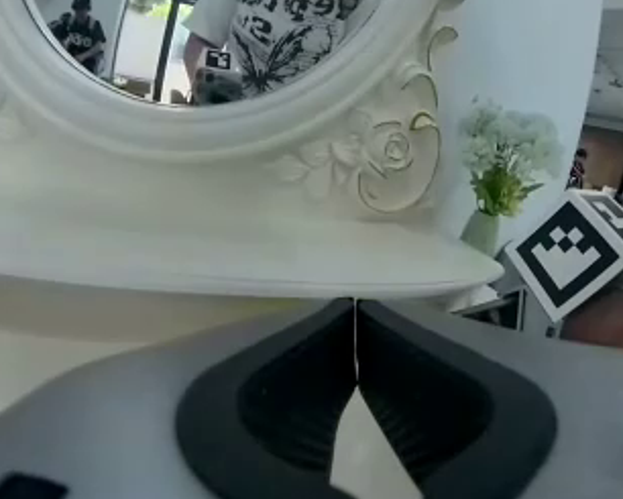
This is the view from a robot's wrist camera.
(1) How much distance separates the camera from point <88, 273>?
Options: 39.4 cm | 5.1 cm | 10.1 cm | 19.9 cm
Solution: 19.9 cm
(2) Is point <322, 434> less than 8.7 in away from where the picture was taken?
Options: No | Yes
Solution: Yes
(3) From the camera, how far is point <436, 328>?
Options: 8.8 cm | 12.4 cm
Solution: 8.8 cm
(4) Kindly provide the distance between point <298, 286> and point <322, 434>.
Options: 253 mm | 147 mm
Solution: 147 mm
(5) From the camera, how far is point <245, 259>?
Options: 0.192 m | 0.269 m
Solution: 0.269 m
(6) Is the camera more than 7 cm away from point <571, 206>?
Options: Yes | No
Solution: Yes
